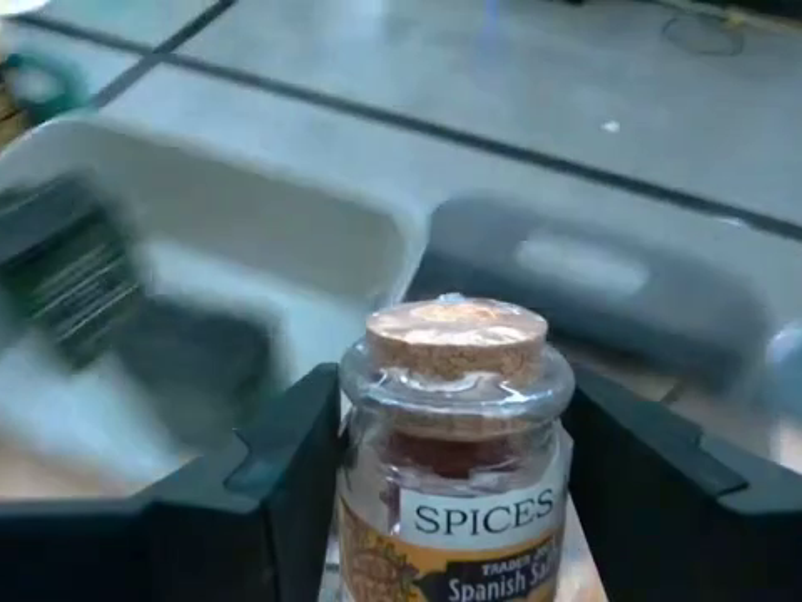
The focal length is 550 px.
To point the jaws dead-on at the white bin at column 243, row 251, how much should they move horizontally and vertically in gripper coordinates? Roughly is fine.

10 cm left, then 3 cm down

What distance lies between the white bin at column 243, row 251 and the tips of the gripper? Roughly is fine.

23 cm

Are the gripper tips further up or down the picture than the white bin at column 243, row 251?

down

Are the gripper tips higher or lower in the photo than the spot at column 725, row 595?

higher

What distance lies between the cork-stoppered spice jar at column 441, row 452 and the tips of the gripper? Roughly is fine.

3 cm

